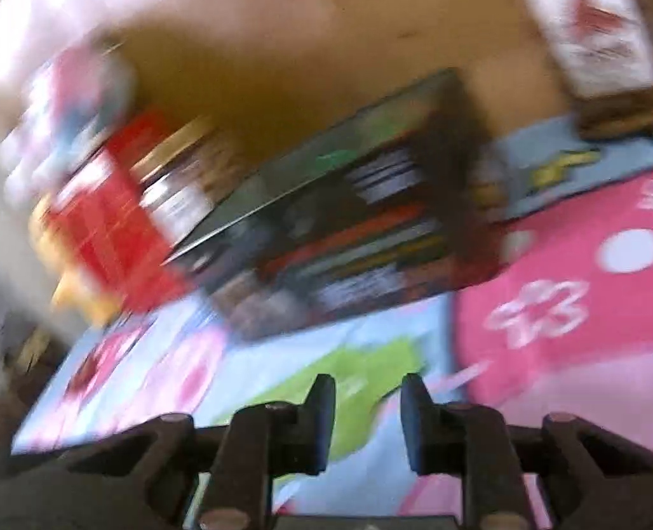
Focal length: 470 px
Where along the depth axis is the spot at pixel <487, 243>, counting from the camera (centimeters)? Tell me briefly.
From the viewpoint of this photo, the spot at pixel <487, 243> is 21.4 centimeters away.
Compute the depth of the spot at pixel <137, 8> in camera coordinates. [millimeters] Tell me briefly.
Looking through the camera, the spot at pixel <137, 8> is about 451 millimeters away.
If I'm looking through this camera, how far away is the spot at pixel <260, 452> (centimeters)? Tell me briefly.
Seen from the camera, the spot at pixel <260, 452> lies at a depth of 7.8 centimeters.
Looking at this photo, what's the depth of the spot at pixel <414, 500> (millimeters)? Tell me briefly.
Relative to the camera, the spot at pixel <414, 500> sits at a depth of 139 millimeters.
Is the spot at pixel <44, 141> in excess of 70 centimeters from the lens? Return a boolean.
False
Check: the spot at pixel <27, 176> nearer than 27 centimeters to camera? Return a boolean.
False
